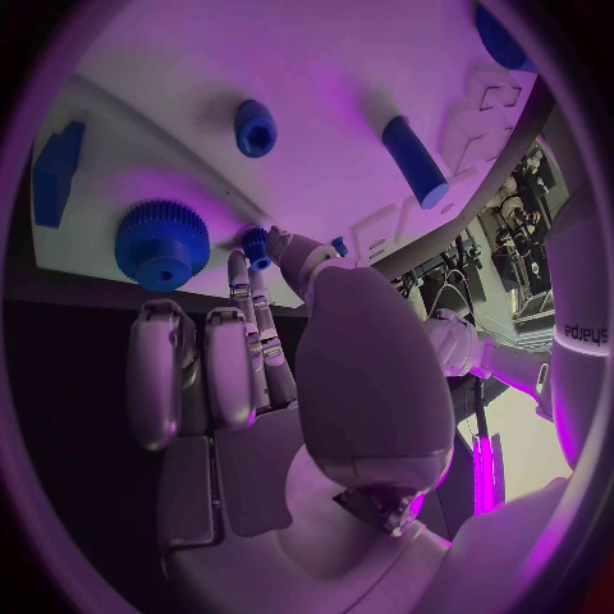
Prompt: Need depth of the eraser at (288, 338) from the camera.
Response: not in the image

Prompt: What distance separates the spot at pixel (331, 188) from the camera?
Response: 0.107 meters

Prompt: Can you see the small blue peg? Return a boolean.
Response: true

Prompt: Find a blue gear and give the pixel.
Response: (163, 244)

Prompt: Point to a small blue bushing.
Response: (255, 125)

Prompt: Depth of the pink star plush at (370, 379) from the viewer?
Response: pink star plush not found

Prompt: Find a blue cylinder and give the pixel.
Response: (415, 159)

